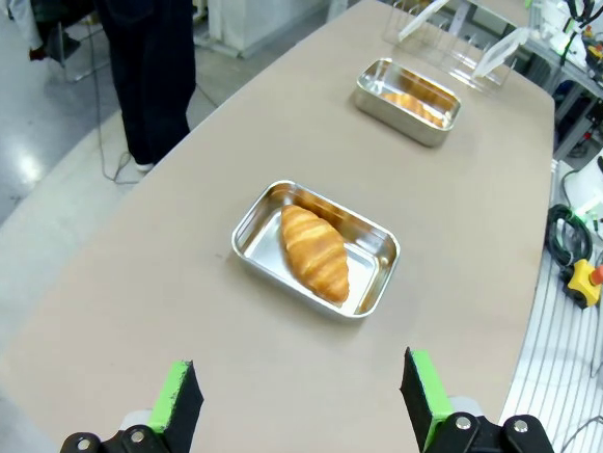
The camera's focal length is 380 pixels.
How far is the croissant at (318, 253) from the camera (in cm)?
46.7
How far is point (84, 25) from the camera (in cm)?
214.6
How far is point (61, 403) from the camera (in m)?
0.366
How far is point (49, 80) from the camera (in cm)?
188.4
